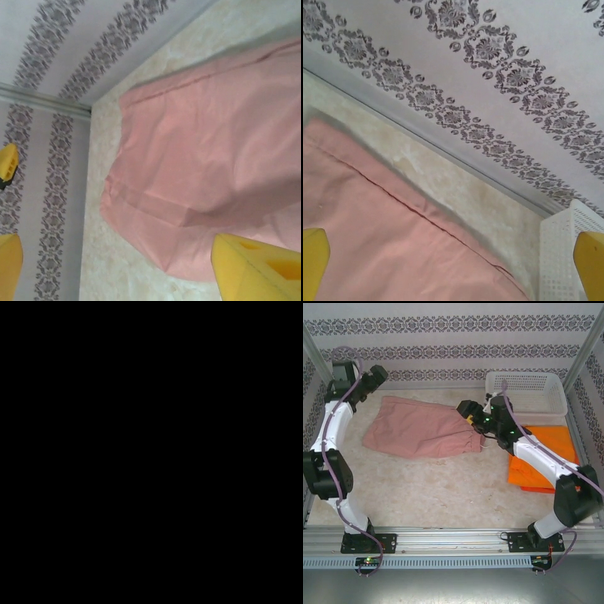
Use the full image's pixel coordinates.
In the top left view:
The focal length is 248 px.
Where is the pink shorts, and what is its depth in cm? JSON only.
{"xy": [209, 169], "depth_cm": 33.9}
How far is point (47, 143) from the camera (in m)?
0.771
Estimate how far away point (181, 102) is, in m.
0.394
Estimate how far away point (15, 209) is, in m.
0.686
